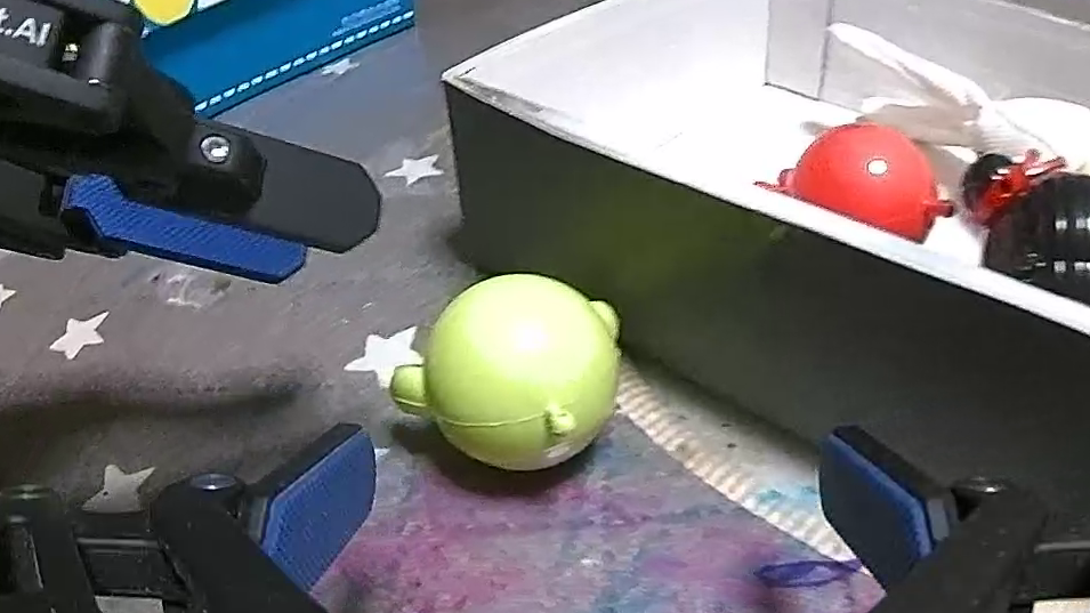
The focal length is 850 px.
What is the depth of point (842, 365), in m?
0.19
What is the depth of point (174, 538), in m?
0.08
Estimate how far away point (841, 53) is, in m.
0.36
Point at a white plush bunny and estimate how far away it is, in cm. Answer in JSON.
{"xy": [935, 104], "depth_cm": 30.4}
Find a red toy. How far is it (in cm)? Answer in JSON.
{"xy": [865, 170], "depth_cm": 24.7}
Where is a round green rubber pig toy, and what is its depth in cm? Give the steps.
Pixel: (516, 377)
Edge pixels: (442, 313), (603, 425)
Span in the image = √((603 - 442)² + (425 - 313)²) = 196 px
Real span ≈ 4.8 cm
Depth = focal length · real span / span in the image = 850 · 4.8 / 196 = 20.8 cm
